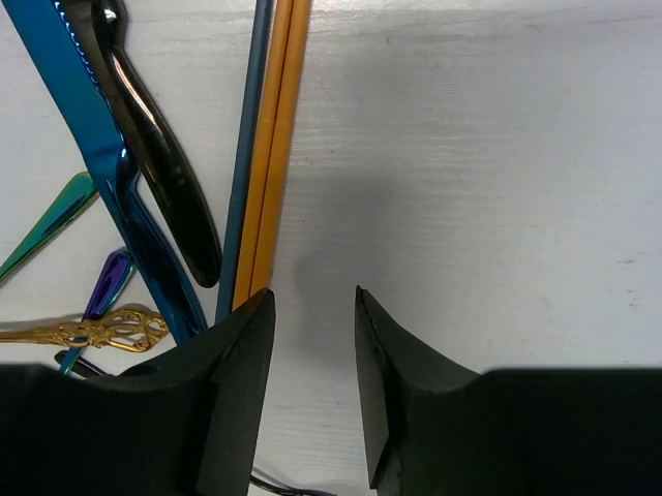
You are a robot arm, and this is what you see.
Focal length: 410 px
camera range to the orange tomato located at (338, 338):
no orange tomato in this image
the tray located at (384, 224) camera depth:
not in frame
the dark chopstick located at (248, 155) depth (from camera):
15.1cm
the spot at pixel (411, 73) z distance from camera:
13.3cm
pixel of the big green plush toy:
no big green plush toy in this image
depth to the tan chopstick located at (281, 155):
14.9cm
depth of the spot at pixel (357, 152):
14.7cm
